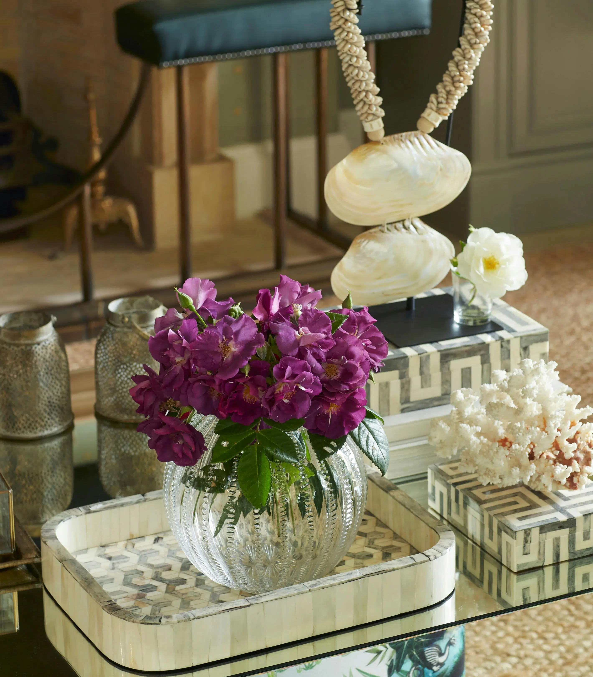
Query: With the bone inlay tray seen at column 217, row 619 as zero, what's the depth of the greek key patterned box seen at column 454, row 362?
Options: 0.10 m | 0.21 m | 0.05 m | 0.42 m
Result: 0.42 m
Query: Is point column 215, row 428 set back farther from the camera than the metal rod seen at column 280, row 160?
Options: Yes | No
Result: No
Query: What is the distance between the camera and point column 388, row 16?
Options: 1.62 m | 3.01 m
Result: 3.01 m
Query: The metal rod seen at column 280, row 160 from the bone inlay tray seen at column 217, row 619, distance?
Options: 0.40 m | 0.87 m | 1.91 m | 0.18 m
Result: 1.91 m
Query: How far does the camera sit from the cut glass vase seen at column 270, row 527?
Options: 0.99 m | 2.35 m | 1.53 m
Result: 1.53 m
